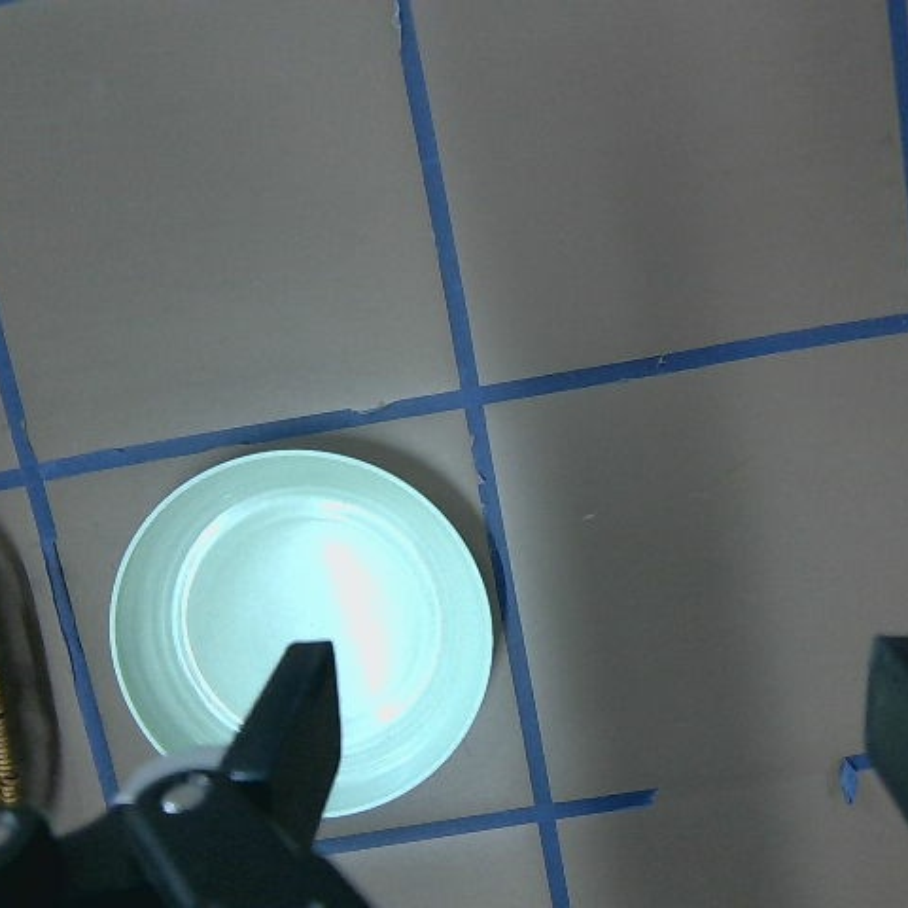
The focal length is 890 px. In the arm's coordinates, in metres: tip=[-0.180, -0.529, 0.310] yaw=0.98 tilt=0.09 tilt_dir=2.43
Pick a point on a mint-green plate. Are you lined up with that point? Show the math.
Mint-green plate: pixel (277, 549)
Going straight down, the gripper lands at: (566, 457)
Offset right in the picture ≈ -0.154 m
Offset up in the picture ≈ -0.047 m
Picture right, in the arm's axes = (cos(yaw), sin(yaw)) = (cos(0.98), sin(0.98)) = (0.557, 0.830)
Picture up, in the arm's axes = (-sin(yaw), cos(yaw)) = (-0.830, 0.557)
Move = offset right · picture right + offset up · picture up = -0.154 · (0.557, 0.830) + (-0.047) · (-0.830, 0.557) = (-0.047, -0.154) m
Goal = tip + move = (-0.180, -0.529) + (-0.047, -0.154) = (-0.227, -0.683) m
Distance to move = √((-0.047)² + (-0.154)²) = 0.161 m
Lined up (within 0.02 m)? 0.161 ≥ 0.02, so no
